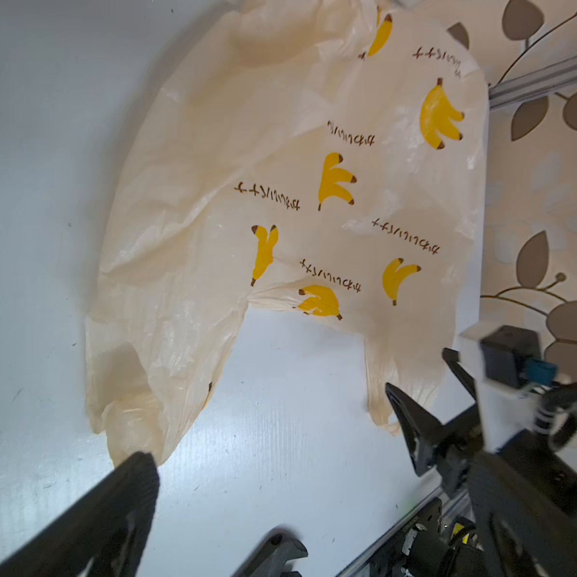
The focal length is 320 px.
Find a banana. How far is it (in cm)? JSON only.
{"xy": [436, 115], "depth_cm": 34.3}
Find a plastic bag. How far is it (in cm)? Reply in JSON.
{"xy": [298, 197], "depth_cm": 30.3}
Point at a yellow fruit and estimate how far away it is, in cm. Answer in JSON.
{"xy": [266, 237], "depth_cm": 27.6}
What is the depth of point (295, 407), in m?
0.36
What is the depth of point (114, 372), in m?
0.22
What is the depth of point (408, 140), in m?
0.34
